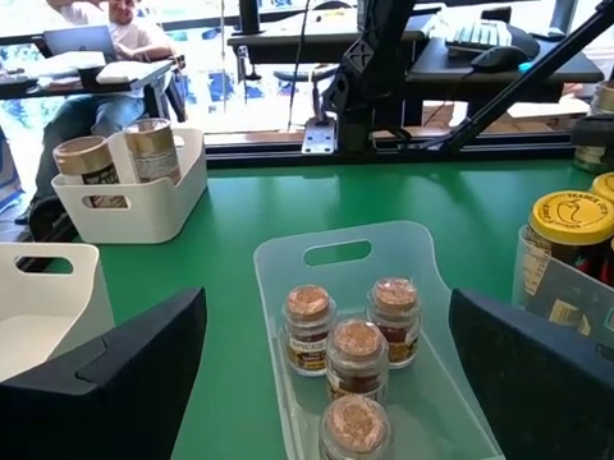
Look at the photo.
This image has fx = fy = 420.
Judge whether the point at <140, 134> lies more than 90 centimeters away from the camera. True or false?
False

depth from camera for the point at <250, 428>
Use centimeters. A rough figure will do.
28 centimeters

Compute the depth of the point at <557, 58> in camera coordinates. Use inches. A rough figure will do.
23 inches

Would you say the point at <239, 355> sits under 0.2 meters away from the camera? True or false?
False

